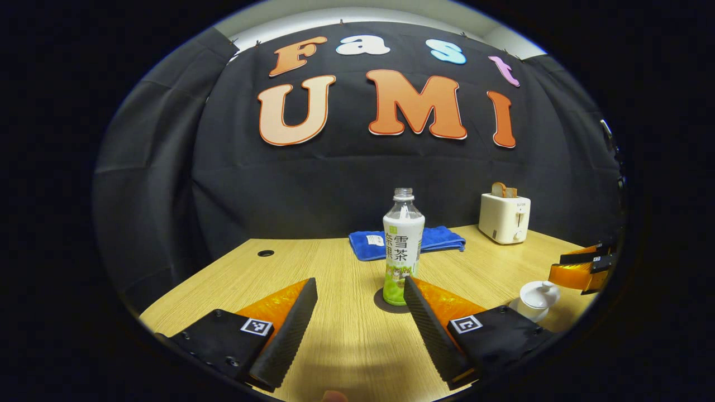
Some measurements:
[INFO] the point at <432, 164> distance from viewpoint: 54.3cm
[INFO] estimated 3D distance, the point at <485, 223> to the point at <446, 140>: 35.8cm
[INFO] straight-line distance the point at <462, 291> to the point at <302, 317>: 27.3cm
